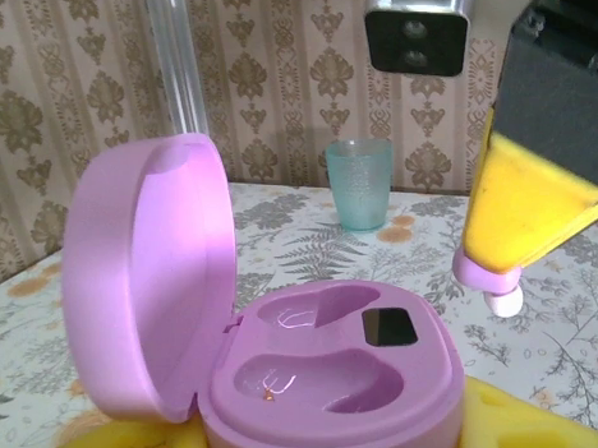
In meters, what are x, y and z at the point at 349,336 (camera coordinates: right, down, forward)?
(0.008, 0.019, 0.082)

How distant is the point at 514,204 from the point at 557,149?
1.9 cm

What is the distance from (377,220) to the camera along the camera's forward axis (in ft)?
1.947

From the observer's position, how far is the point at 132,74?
0.754m

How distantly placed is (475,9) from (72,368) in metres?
0.399

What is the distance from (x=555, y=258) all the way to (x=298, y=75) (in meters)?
0.451

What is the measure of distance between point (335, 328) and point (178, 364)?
0.027 meters

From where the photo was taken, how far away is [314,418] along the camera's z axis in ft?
0.200

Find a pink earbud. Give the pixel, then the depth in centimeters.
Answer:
[493,286], 15.3 centimeters

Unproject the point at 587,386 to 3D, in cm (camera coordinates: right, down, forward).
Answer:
(20.0, 11.3, 33.1)

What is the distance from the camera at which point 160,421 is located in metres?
0.064

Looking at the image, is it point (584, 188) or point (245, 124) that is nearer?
point (584, 188)

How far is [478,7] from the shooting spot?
0.187 m

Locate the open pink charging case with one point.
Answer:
(337, 405)

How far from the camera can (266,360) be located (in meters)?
0.079

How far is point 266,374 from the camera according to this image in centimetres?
7.8

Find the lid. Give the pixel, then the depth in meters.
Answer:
(146, 277), 0.080 meters

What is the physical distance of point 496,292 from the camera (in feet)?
0.511

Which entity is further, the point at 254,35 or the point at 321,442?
the point at 254,35

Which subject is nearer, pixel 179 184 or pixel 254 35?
pixel 179 184
